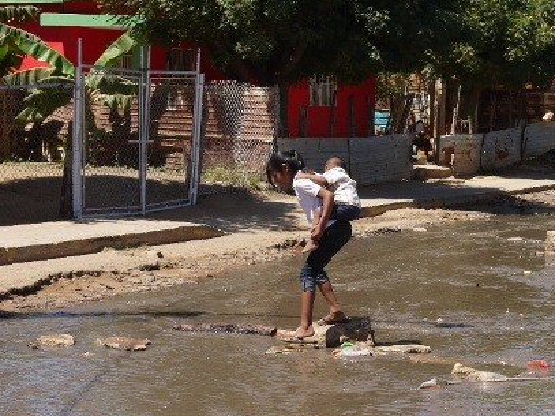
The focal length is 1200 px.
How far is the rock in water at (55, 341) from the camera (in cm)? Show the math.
Edges: (31, 342), (75, 342)
True size ~ 35.4 cm
Size in pixels = 75 - 31 = 44 px
Depth = focal length * true size / size in pixels = 1200 * 35.4 / 44 = 965.5 cm
